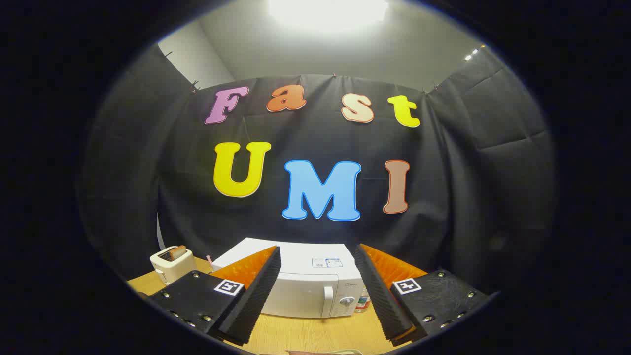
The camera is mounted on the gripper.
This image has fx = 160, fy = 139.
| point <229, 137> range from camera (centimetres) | 73.1 |
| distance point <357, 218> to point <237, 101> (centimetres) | 100.9 |
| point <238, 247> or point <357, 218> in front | point <238, 247> |
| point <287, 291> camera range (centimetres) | 31.6 |
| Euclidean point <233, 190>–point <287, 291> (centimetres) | 56.8 |
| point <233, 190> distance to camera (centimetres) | 68.8 |
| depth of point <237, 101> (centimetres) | 76.7 |
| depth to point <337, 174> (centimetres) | 71.2 |
